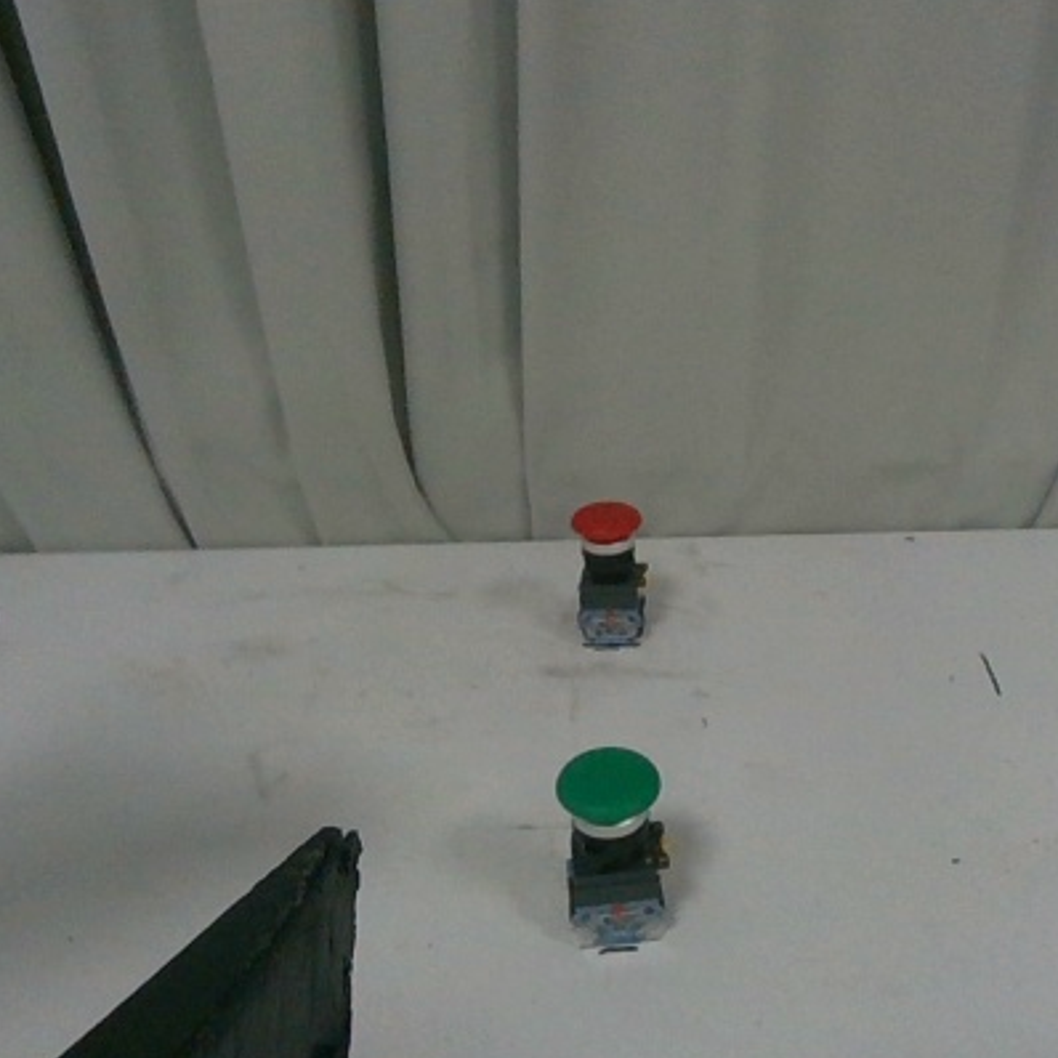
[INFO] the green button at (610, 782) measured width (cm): 3.7
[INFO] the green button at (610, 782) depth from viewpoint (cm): 38.4
